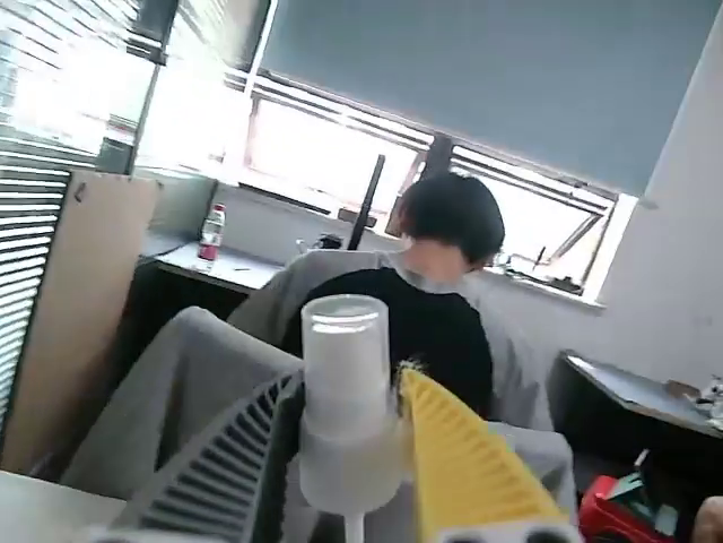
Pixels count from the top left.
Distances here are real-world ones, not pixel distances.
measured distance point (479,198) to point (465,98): 149 cm
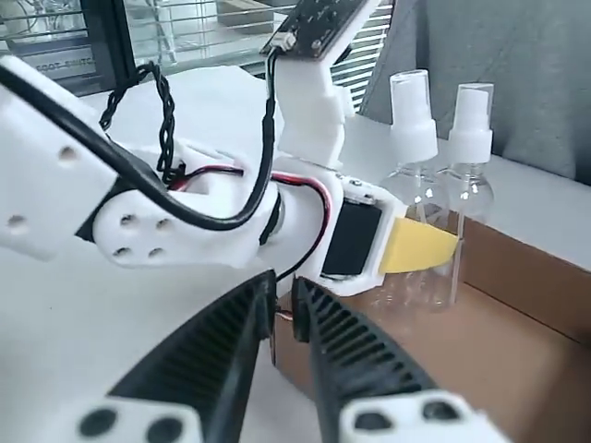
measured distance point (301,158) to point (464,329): 18 cm
